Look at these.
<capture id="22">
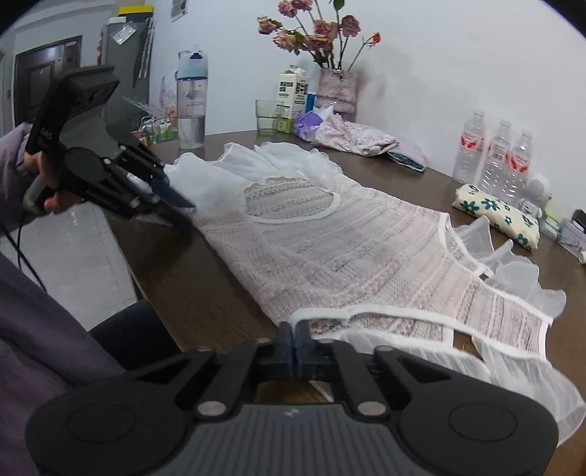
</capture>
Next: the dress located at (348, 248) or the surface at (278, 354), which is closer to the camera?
The surface at (278, 354).
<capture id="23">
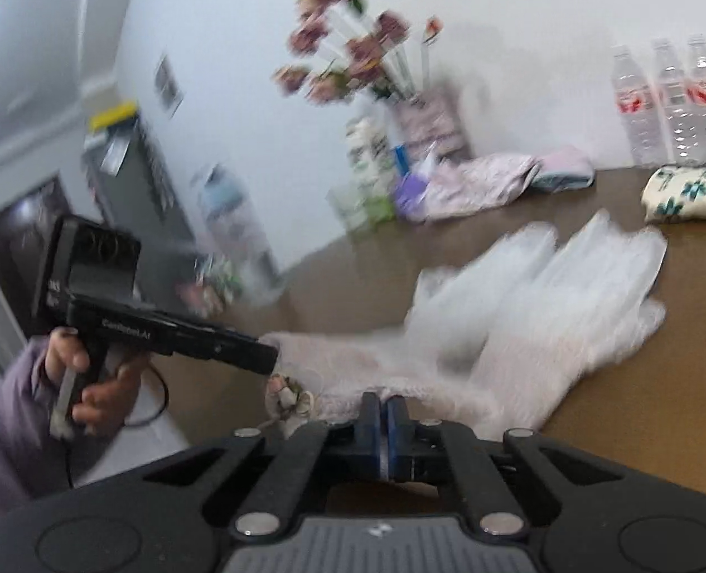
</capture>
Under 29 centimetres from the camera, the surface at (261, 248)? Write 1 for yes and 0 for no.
0
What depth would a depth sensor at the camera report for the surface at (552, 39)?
61.0 centimetres.
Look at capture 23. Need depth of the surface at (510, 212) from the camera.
60.2 centimetres.
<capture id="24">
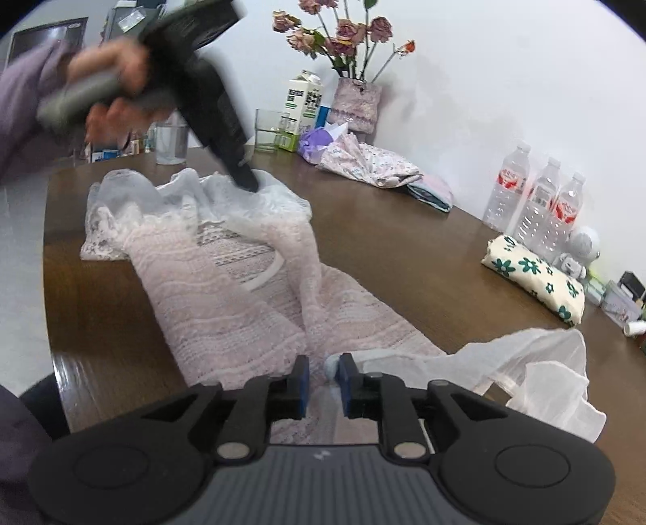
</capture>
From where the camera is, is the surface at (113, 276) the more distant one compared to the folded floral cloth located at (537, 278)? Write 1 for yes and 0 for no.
0
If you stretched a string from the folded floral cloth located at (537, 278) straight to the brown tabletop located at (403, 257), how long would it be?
20.0 centimetres.
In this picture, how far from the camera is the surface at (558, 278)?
33.8 centimetres.
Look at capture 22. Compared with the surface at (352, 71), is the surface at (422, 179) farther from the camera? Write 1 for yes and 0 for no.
0
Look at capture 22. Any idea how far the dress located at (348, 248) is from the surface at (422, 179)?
41.9 centimetres.
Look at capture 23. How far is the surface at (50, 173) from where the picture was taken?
316.5 centimetres.
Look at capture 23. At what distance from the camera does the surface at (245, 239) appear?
63.0 centimetres.
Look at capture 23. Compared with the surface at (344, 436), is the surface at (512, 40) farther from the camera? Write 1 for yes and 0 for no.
1
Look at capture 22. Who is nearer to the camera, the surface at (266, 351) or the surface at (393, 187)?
The surface at (266, 351).
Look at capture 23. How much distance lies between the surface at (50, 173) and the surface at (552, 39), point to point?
425.5 centimetres.
